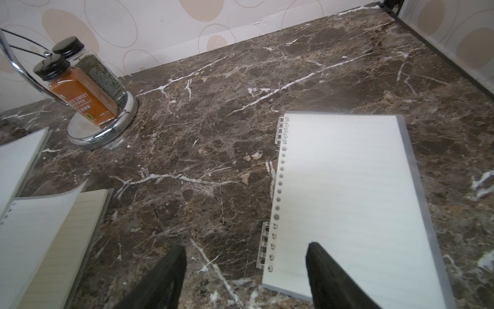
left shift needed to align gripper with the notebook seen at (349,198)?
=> nope
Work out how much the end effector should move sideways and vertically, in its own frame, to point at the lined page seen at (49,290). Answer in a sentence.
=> Aligning the claw with the lined page seen at (49,290) in gripper coordinates takes 24.8 cm left and 15.2 cm down.
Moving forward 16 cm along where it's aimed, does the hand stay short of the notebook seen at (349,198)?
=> nope
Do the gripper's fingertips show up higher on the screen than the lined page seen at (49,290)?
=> Yep.
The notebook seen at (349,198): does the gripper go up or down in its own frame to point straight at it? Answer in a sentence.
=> In the gripper frame, the vertical direction toward the notebook seen at (349,198) is down.
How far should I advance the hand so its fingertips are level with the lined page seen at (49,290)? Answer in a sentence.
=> The forward distance from the fingertips along the tool axis to the lined page seen at (49,290) is 5.7 cm.
